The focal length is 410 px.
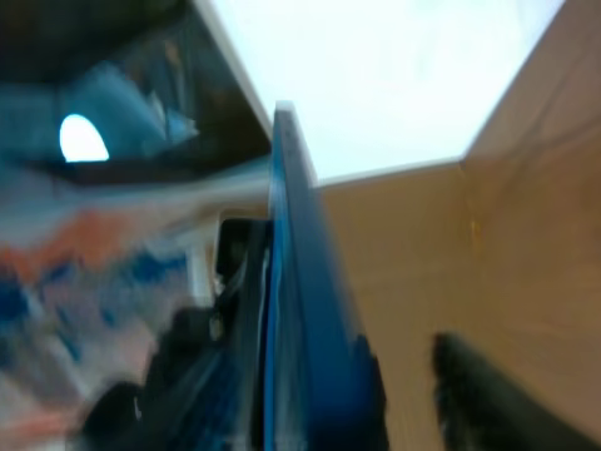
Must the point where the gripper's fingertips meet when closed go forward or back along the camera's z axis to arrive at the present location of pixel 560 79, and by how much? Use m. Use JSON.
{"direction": "forward", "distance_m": 0.339}

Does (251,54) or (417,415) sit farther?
(417,415)

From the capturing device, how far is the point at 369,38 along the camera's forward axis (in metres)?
0.441

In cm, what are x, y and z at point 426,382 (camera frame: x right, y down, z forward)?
(25.0, 31.1, 79.0)

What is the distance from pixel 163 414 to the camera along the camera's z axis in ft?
0.219

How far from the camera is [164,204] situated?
2.954ft

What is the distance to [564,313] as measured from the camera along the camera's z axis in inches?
20.53

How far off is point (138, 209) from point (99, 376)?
1.146ft

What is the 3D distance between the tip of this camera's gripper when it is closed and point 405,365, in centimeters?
77.8

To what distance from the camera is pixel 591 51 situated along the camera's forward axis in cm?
37.4

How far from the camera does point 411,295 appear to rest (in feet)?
2.698

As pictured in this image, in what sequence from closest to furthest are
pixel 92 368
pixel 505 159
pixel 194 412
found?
pixel 194 412, pixel 505 159, pixel 92 368

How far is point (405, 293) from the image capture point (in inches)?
32.47

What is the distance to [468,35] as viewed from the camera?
450mm

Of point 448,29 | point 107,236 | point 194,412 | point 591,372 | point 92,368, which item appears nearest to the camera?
point 194,412

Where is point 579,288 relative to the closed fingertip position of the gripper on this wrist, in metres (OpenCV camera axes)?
(0.334, 0.042, 0.378)

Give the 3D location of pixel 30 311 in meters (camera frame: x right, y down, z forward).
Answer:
(-0.563, 0.180, 0.876)

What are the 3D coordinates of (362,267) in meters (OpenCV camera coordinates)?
(0.131, 0.088, 0.846)

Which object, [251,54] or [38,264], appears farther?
[38,264]

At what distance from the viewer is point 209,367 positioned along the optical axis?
81mm

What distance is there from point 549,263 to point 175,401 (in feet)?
1.939

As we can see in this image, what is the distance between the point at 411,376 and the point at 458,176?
42.5 centimetres

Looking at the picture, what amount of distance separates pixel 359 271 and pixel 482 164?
317 mm

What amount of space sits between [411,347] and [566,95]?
1.794 feet

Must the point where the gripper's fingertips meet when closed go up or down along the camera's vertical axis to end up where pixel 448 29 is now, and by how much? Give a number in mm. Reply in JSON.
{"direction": "up", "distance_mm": 250}

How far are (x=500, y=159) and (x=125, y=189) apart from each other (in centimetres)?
74.6
